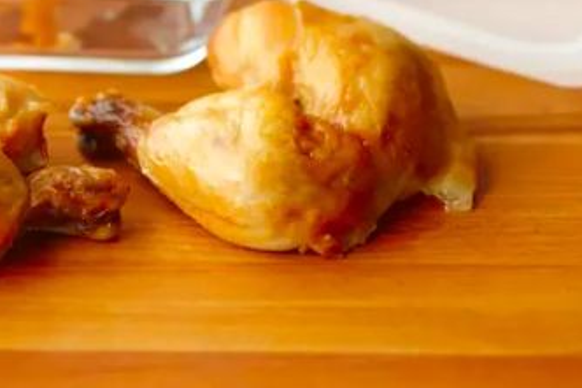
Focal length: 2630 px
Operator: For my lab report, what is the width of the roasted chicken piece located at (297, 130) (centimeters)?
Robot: 8.6 cm.
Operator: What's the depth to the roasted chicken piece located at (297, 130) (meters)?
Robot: 0.904 m.
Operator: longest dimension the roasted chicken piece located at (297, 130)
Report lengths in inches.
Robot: 5.2 in.
